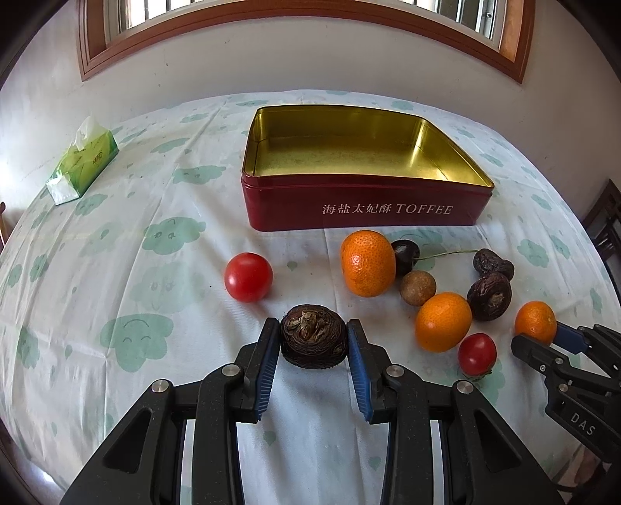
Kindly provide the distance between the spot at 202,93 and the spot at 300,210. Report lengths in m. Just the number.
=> 0.657
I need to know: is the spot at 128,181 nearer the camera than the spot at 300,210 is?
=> No
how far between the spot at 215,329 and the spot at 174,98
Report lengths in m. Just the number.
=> 0.749
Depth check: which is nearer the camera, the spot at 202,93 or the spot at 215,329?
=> spot at 215,329
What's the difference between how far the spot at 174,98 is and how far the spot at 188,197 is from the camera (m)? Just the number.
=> 0.295
